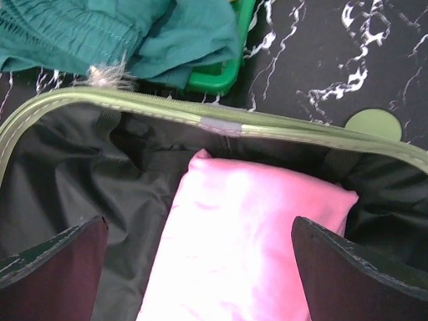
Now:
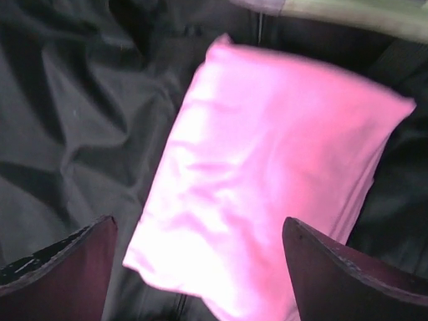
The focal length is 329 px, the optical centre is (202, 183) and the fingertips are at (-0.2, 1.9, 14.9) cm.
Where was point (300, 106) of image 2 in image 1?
[268, 201]
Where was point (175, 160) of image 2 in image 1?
[169, 252]
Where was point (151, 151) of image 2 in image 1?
[148, 247]
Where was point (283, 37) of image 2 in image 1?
[247, 151]
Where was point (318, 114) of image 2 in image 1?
[284, 206]
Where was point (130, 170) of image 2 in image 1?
[130, 264]
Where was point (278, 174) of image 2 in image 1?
[258, 259]
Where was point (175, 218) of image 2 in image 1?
[172, 306]
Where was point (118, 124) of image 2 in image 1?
[118, 224]
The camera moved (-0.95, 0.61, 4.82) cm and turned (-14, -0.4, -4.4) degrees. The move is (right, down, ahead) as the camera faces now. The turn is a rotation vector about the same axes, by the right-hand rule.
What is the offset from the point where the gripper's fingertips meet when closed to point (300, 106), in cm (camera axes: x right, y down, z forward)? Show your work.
In image 1: (268, 201)
Lens distortion: small
With the camera's turn undone = (268, 201) rotated by (14, 0.4, 4.4) degrees = (273, 125)
Shift in x = 273 − 300 = -27 px
Pixels from centre = 273 − 202 = 71 px
Depth = (focal length × move right − pixels from centre × move ahead) / shift = (329 × (-0.95) − 71 × 4.82) / (-27) = (-312.55 − 342.22) / (-27) = -654.77 / (-27) = 24.3 cm
Right of the camera = (x − centre x) × depth / focal length = (300 − 202) × 24.3 / 329 = 7.2 cm
Down from the camera = (y − centre y) × depth / focal length = (106 − 183) × 24.3 / 329 = -5.7 cm
From the fingertips = (right, down, depth) − fingertips = (7.2, -5.7, 24.3) − (-0.2, 1.9, 14.9) = (7.4, -7.6, 9.4) cm
Between the fingers? no
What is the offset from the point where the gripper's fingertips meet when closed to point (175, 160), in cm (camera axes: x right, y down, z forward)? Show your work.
In image 1: (169, 252)
Lens distortion: small
With the camera's turn undone = (169, 252) rotated by (14, 0.4, 4.4) degrees = (170, 168)
Shift in y = 168 − 160 = 8 px, too small to triangulate
Depth by eye ≈ 28.3 cm
Right of the camera = (x − centre x) × depth / focal length = (175 − 202) × 28.3 / 329 = -2.3 cm
Down from the camera = (y − centre y) × depth / focal length = (160 − 183) × 28.3 / 329 = -2.0 cm
From the fingertips = (right, down, depth) − fingertips = (-2.3, -2.0, 28.3) − (-0.2, 1.9, 14.9) = (-2.1, -3.9, 13.4) cm
Between the fingers? no
